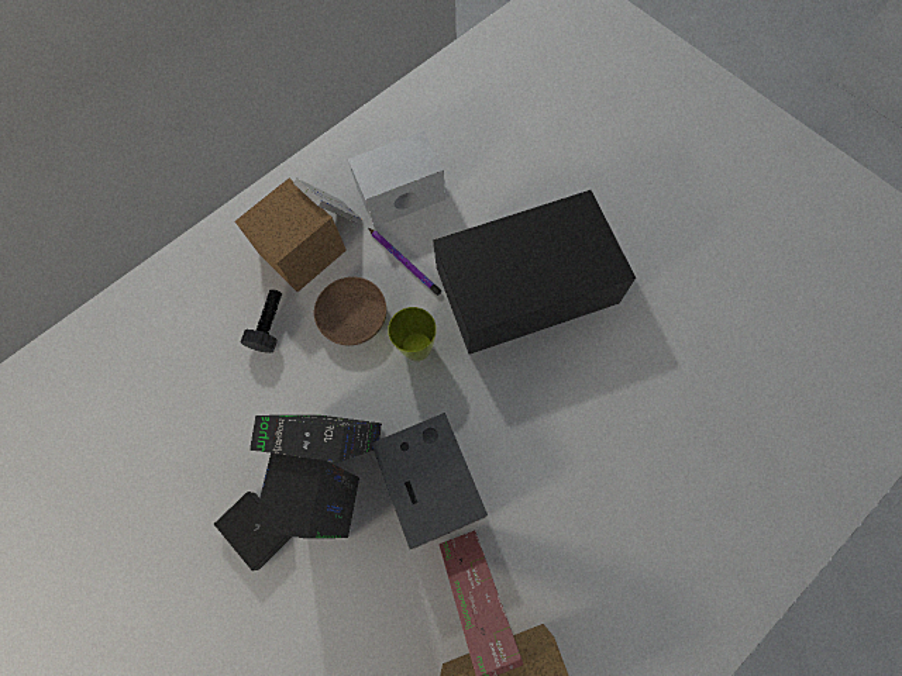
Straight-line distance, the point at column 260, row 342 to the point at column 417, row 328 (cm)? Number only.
17.7

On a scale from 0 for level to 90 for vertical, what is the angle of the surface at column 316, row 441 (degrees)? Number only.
12

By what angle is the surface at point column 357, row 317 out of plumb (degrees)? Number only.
90

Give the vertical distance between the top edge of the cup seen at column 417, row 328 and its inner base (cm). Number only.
5.6

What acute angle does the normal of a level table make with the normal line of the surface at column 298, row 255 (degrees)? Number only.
89

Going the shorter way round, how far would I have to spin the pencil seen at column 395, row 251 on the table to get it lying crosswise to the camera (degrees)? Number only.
45

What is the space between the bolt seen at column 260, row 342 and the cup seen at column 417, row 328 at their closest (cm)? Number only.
14.0

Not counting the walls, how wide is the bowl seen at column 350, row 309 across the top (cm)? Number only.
8.2

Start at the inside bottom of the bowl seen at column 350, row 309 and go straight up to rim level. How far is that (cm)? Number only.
1.9

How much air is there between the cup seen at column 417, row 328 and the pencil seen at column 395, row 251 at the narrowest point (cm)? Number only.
5.1

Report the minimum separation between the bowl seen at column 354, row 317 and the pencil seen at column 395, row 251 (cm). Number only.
4.8

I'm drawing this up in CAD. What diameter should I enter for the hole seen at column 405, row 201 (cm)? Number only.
3.1

